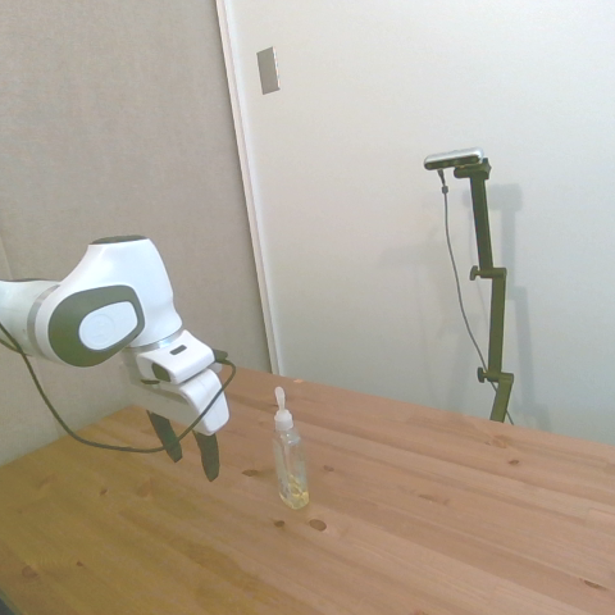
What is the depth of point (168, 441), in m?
0.75
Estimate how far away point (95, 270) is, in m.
0.57
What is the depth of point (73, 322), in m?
0.53
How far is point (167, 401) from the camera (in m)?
0.67
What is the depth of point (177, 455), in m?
0.76
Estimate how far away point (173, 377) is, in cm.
60.0
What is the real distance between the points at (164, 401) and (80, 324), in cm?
18.8
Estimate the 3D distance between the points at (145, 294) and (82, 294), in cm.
7.9
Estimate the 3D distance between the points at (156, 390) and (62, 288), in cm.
19.9
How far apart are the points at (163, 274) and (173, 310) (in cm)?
5.1
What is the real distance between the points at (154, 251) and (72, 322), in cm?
13.9
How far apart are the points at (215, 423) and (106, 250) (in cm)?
24.7
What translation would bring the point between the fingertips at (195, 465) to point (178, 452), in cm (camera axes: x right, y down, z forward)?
-3.0, -1.1, 2.6
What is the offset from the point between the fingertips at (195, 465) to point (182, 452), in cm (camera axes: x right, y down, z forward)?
-2.6, -1.0, 3.1
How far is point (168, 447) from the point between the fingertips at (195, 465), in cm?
5.0
